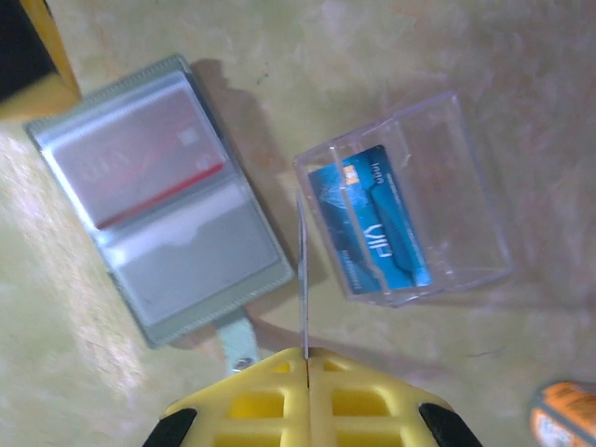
<question>How long is the blue-teal credit card at column 371, row 185, as best you can tell?
A) 4.4 centimeters
B) 31.4 centimeters
C) 8.5 centimeters
D) 16.3 centimeters</question>
<answer>C) 8.5 centimeters</answer>
<question>Estimate the distance from the camera to the blue-teal credit card at column 371, row 185.
A) 21.0 centimeters
B) 72.5 centimeters
C) 48.0 centimeters
D) 31.7 centimeters</question>
<answer>A) 21.0 centimeters</answer>
